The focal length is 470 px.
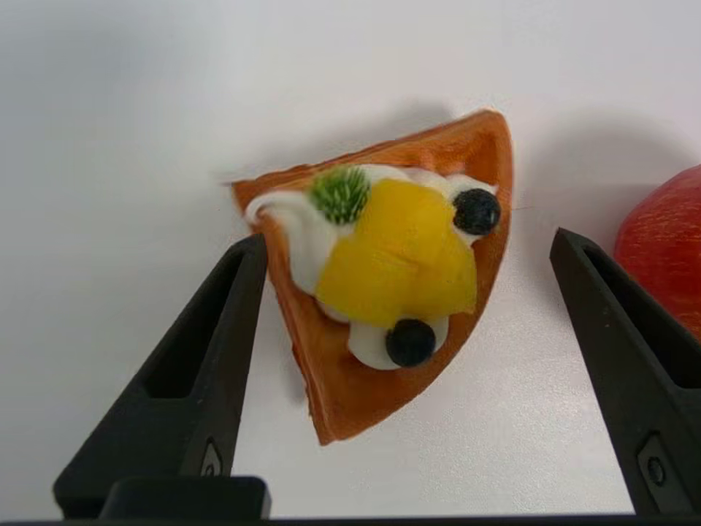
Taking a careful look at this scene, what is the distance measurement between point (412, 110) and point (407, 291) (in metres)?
0.079

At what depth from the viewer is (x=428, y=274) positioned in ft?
0.391

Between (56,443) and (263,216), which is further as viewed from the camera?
(56,443)

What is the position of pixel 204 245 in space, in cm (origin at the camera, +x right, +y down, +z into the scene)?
(-5.1, -0.6, 16.8)

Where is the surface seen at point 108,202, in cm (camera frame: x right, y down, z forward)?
(-8.3, -2.1, 16.7)

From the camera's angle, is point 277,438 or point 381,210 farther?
point 277,438

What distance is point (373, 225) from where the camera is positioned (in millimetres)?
119

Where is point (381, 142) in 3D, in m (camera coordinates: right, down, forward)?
(0.011, -0.043, 0.168)

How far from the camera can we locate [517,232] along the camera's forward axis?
17.0 centimetres

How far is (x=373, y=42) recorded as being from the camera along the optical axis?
0.168 metres

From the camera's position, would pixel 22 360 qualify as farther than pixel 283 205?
Yes

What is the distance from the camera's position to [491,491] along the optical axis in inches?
6.68

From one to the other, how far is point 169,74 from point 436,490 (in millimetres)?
176

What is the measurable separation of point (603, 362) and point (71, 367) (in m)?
0.166

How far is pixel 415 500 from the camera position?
6.66 inches

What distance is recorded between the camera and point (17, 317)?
0.547 feet

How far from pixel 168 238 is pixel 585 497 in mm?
180

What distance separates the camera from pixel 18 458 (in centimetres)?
16.7

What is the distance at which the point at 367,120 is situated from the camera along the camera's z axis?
6.63 inches

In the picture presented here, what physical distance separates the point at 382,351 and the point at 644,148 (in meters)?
0.129

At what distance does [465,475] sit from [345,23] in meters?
0.169
